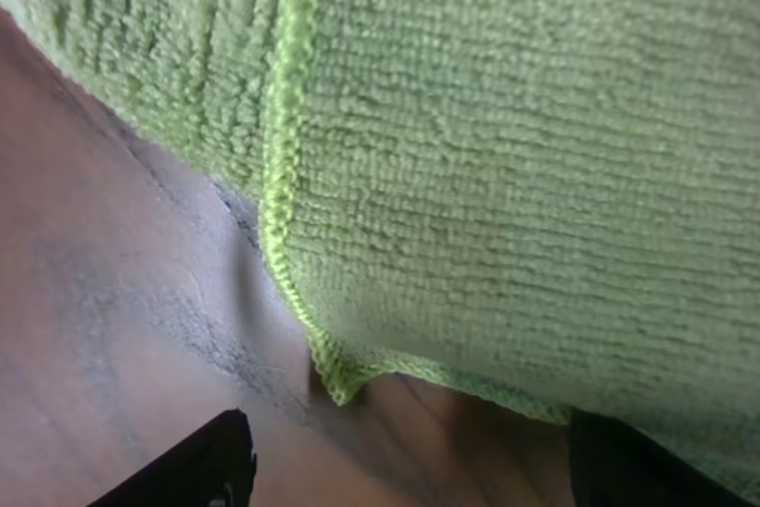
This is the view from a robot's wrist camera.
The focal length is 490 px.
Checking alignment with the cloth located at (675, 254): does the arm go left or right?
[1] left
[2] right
2
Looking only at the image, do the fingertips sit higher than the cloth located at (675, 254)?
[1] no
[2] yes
1
